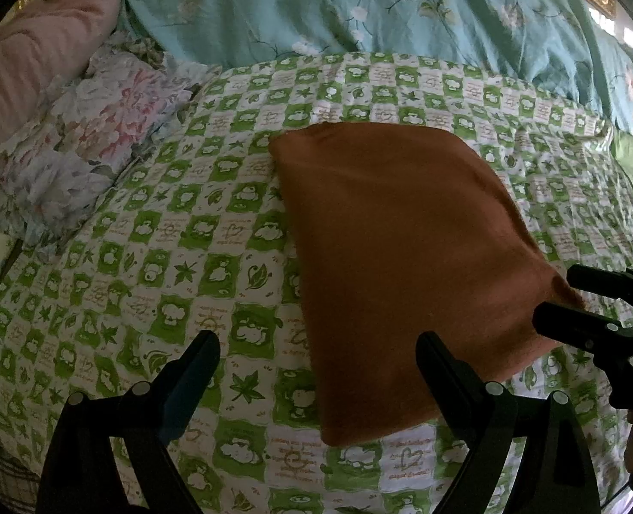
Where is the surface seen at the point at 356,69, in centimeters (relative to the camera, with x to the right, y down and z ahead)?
(6.3, -29.4, 33.8)

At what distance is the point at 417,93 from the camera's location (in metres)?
0.327

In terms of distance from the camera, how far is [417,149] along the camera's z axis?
24.4cm

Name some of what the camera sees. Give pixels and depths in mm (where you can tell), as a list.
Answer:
- brown cloth (404, 250): 183 mm
- flowered fabric (87, 143)

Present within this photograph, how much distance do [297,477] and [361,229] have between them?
0.185m

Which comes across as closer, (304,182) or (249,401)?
(249,401)

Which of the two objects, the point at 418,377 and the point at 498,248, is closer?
the point at 418,377

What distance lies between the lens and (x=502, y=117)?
1.057ft

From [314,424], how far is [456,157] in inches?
10.87

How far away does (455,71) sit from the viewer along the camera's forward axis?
0.314 meters

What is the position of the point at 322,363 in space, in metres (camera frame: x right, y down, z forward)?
(0.003, 0.065, 0.153)

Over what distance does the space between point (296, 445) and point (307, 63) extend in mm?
495

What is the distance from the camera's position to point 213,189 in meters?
0.287

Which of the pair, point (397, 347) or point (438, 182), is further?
point (438, 182)

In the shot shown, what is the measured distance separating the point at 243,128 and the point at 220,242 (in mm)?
188

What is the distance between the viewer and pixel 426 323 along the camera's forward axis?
157 mm

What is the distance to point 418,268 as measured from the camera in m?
0.176

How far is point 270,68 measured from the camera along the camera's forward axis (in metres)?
0.366
